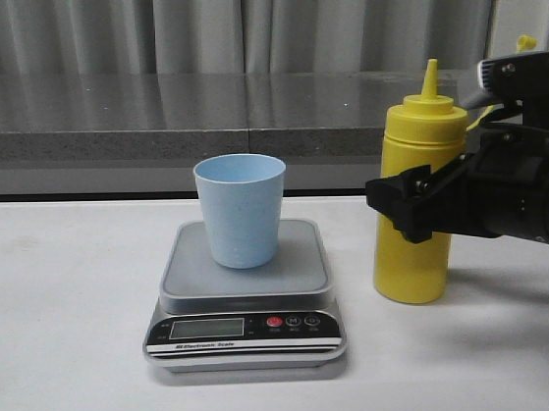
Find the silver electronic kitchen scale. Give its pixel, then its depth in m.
(208, 314), 0.376 m
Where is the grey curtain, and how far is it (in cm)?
(5, 37), 126.3 cm
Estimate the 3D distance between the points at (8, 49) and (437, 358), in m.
1.37
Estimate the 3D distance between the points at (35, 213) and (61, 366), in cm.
33.9
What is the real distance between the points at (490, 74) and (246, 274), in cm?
23.4
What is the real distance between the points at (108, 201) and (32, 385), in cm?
35.4
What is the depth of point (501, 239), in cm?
52.9
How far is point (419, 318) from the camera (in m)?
0.40
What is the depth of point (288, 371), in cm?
34.8
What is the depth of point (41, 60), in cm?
120.8
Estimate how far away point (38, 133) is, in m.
0.62
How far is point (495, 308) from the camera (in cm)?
41.4
